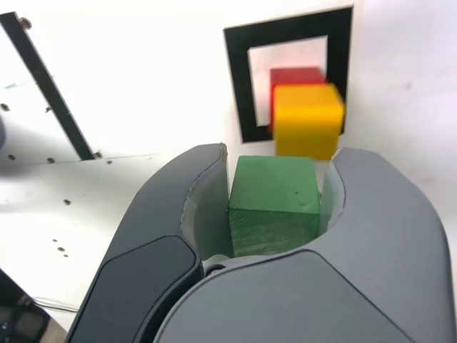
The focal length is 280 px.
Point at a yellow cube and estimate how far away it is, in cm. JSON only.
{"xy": [307, 119], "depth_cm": 17.1}
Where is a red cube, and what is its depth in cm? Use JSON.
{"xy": [293, 76], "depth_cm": 21.2}
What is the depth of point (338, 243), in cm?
6.3
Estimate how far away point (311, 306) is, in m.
0.052
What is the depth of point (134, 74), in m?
0.252
